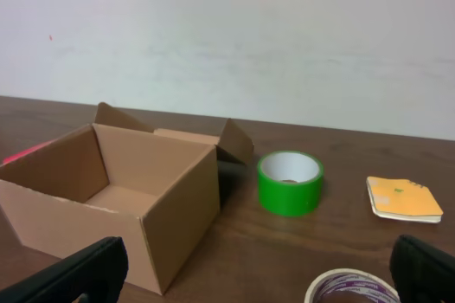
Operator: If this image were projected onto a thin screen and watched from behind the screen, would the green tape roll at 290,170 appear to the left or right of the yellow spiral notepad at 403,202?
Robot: right
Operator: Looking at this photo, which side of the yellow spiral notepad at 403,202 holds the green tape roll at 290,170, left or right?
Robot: left
